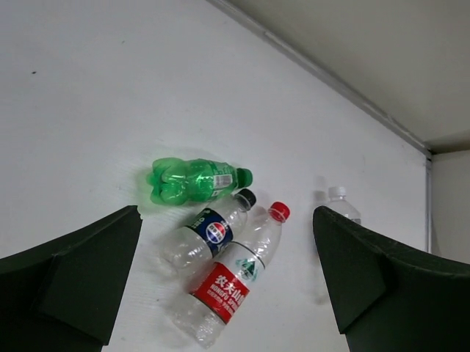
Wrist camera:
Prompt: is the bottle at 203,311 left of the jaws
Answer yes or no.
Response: yes

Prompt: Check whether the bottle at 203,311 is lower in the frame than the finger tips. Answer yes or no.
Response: yes

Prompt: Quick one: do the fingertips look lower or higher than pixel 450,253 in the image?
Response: higher

